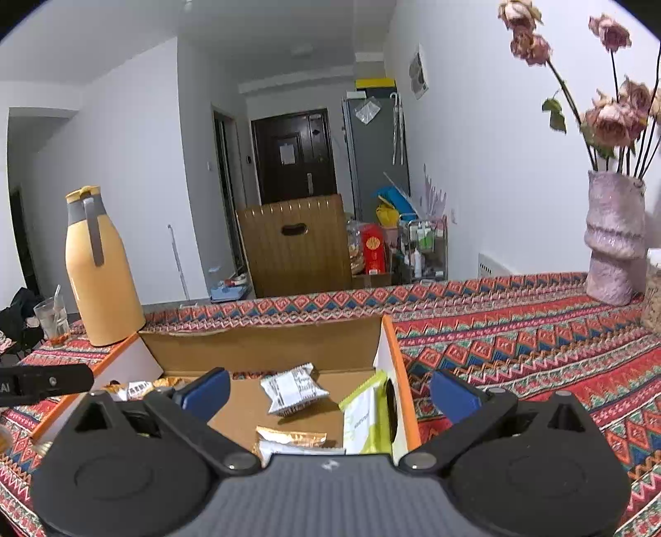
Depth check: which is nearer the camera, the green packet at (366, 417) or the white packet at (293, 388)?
the green packet
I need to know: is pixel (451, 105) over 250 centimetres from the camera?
no
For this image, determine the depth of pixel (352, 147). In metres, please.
2.698 metres
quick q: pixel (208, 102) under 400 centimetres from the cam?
yes
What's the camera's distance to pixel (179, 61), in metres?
1.979 metres
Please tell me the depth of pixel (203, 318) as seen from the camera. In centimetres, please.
56.2 centimetres
